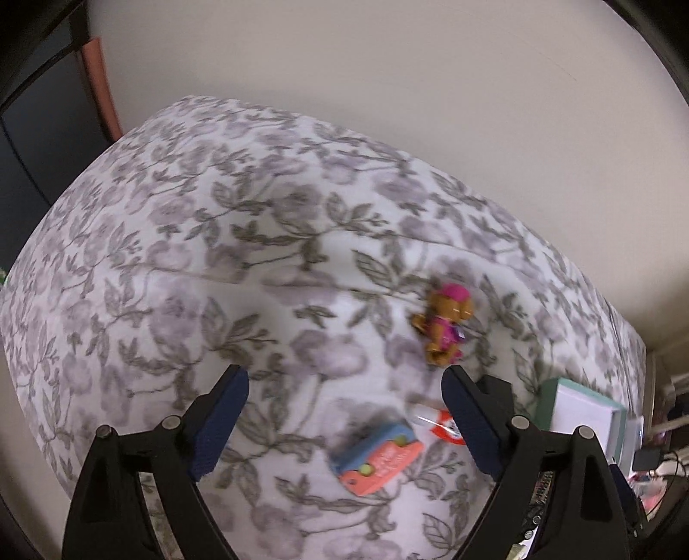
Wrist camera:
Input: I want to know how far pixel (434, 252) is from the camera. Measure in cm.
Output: Roughly 27.9 cm.
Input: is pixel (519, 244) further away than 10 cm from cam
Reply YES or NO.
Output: YES.
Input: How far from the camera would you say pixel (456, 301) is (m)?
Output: Roughly 0.229 m.
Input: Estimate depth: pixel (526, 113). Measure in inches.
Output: Roughly 8.7 in.
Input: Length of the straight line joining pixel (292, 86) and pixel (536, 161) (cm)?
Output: Roughly 42.0 cm.
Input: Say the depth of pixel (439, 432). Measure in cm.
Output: Roughly 19.7 cm.
